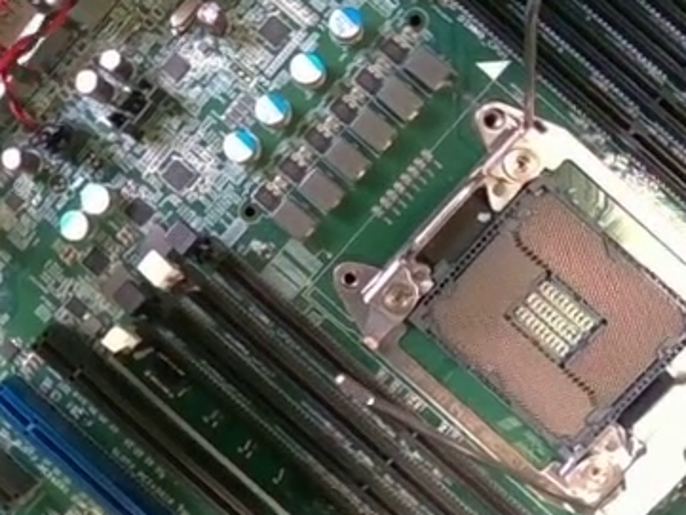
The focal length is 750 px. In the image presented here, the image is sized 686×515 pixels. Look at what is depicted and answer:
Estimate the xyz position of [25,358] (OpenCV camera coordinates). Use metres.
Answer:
(-0.091, 0.029, 0.207)

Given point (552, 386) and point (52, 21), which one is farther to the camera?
point (552, 386)

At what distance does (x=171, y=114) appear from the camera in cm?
20.2

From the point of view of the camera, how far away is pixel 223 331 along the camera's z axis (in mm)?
204

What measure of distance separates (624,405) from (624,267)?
0.120 feet

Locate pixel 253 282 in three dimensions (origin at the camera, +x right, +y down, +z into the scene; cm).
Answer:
(-2.4, 0.7, 19.8)

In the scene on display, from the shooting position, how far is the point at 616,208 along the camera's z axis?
20.2 centimetres

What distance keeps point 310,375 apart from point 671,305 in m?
0.10

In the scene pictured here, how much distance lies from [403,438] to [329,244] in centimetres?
5.6

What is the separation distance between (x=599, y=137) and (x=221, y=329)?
0.11 meters

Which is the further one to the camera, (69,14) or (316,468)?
(316,468)

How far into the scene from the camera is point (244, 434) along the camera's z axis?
19.6cm

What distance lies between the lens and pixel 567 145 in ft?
0.66

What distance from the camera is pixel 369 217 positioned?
203 mm

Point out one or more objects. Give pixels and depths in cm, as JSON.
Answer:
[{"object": "bare CPU socket", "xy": [563, 314], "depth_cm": 20.4}]

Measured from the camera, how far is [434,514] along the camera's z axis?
0.21m

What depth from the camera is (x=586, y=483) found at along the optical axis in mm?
200
